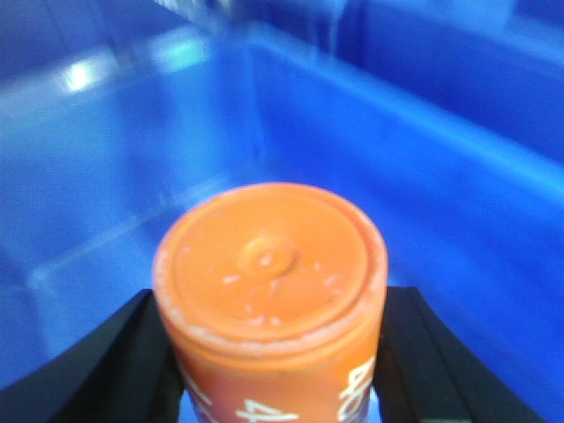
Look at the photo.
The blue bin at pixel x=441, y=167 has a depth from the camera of 292 millimeters.
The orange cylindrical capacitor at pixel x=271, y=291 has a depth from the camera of 79 millimeters.
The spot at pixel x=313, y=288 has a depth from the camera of 79 millimeters.
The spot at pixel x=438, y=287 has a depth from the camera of 354 millimeters.
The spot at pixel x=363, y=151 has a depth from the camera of 354 millimeters.
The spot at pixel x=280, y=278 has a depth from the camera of 81 millimeters.
